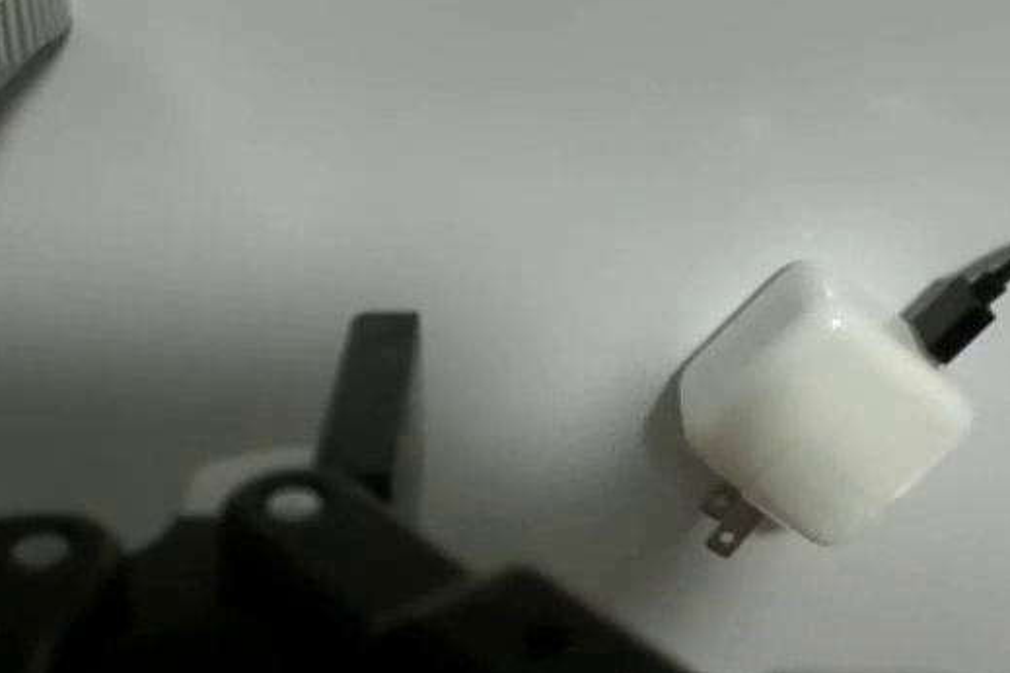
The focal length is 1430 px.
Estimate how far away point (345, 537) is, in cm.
11.0
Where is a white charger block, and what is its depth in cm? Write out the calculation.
Pixel: (826, 413)
Endpoints: (730, 318), (905, 492)
Size in pixels = sqrt((905 - 730)**2 + (492 - 318)**2) = 247 px
Real size ~ 5.0 cm
Distance from the camera = focal length * real size / size in pixels = 1430 * 5.0 / 247 = 28.9 cm
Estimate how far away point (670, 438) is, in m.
0.32
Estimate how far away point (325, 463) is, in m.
0.12
